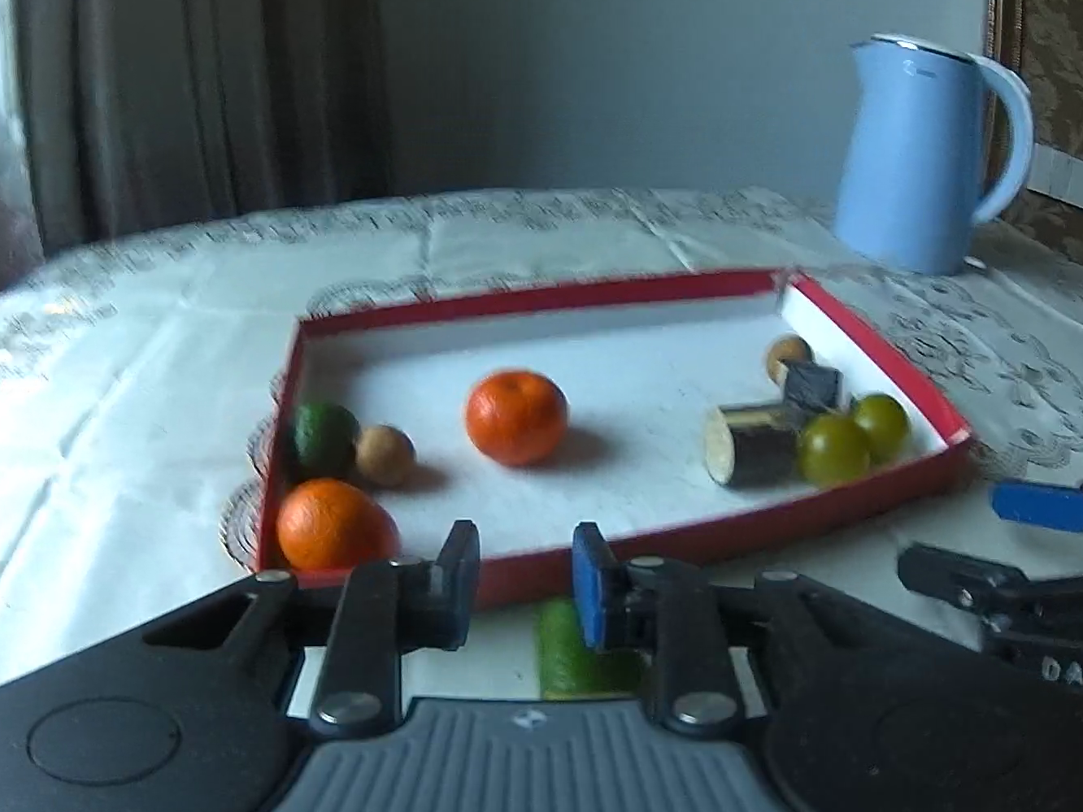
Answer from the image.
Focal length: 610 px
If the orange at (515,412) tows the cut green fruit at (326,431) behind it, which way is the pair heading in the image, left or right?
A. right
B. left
A.
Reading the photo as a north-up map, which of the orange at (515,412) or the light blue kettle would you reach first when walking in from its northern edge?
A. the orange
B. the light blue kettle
B.
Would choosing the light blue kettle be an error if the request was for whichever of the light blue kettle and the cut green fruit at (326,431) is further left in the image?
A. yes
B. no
A.
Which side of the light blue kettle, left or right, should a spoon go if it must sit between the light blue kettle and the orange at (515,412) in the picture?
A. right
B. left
B.
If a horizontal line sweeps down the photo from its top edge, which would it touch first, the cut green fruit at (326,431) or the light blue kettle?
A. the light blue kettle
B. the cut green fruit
A.
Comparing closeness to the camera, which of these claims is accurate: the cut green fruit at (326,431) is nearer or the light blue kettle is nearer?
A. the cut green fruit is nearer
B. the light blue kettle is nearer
A.
